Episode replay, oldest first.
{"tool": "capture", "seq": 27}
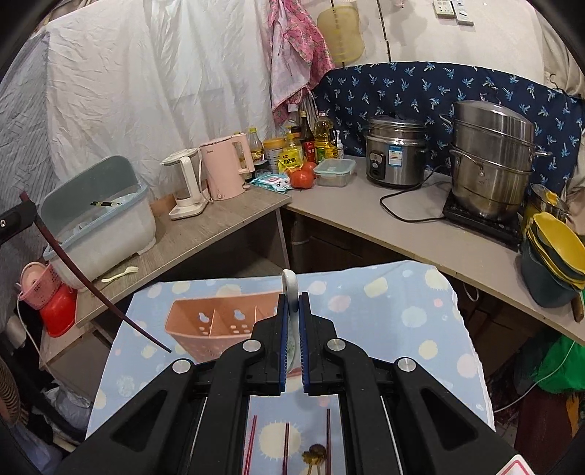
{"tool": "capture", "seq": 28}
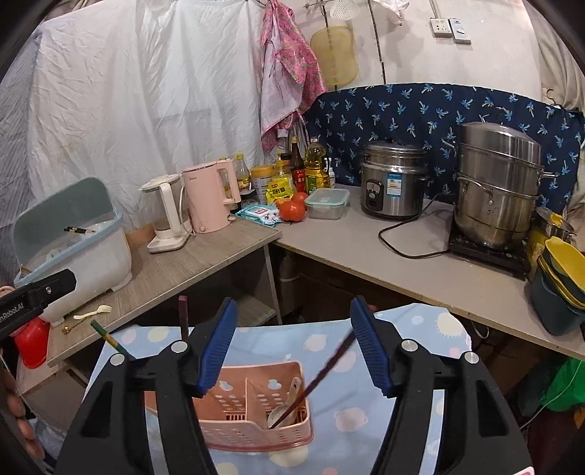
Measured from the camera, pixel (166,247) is 25.4 in away.
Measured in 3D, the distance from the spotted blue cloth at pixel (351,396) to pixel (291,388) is 4.6 in.
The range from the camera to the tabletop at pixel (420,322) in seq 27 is 13.4 in.
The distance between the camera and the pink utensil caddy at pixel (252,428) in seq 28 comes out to 6.3 in.
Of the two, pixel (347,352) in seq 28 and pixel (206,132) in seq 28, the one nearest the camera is pixel (347,352) in seq 28.
